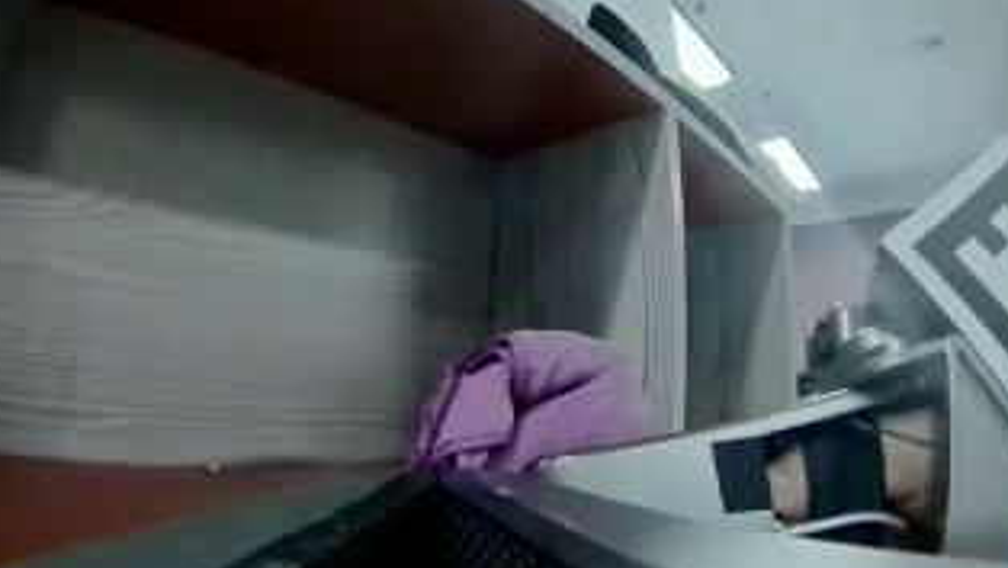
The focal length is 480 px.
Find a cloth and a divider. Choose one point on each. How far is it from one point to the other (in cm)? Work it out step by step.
Cloth: at (534, 399), depth ≈ 16.1 cm
Divider: at (589, 255), depth ≈ 27.8 cm
Offset in the image plane ≈ 7.0 cm
Depth offset = 27.8 - 16.1 = 11.7 cm
Total distance = sqrt(offset in the image plane^2 + depth offset^2) = sqrt(7.0^2 + 11.7^2) = 13.6 cm
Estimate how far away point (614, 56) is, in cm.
22.2
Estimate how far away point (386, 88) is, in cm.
26.4
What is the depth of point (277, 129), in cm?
25.4
